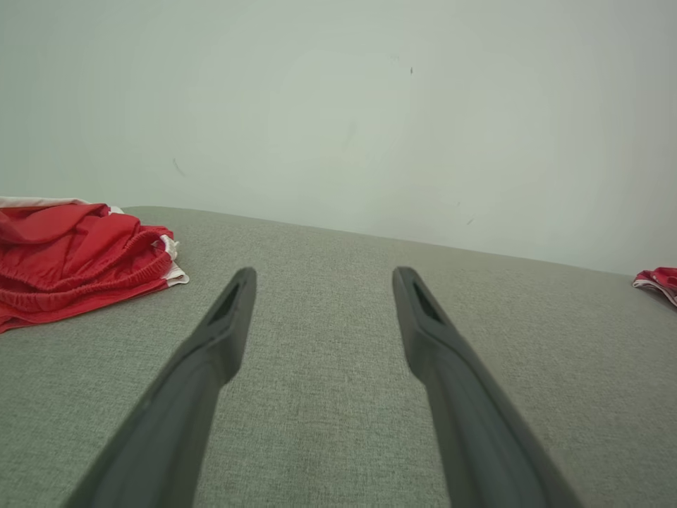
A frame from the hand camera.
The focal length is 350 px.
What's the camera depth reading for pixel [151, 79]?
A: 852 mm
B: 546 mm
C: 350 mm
B: 546 mm
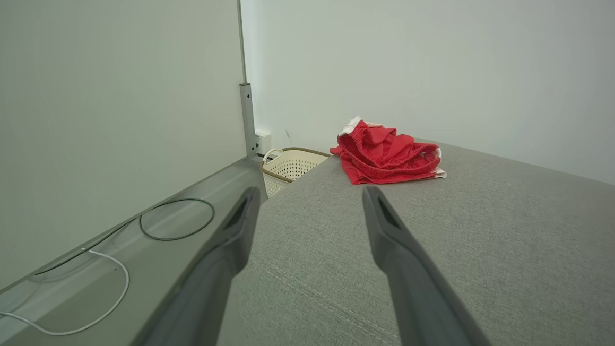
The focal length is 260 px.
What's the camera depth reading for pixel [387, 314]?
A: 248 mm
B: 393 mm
A: 248 mm
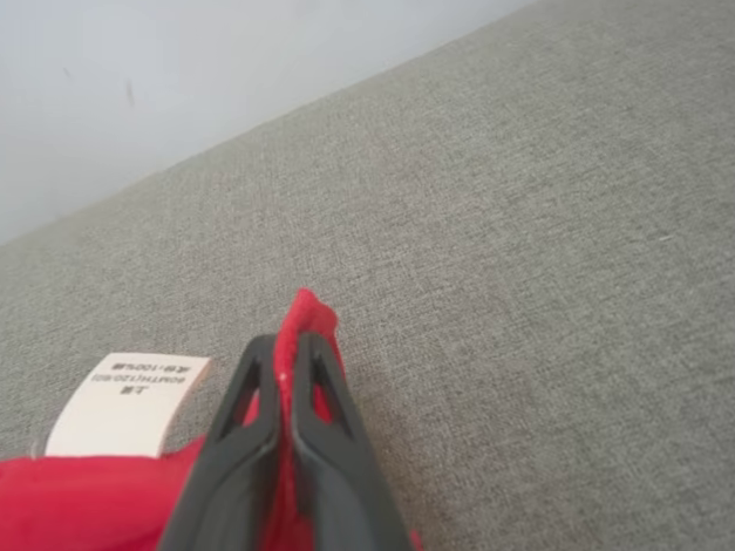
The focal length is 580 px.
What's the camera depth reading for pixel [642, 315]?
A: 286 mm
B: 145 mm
B: 145 mm
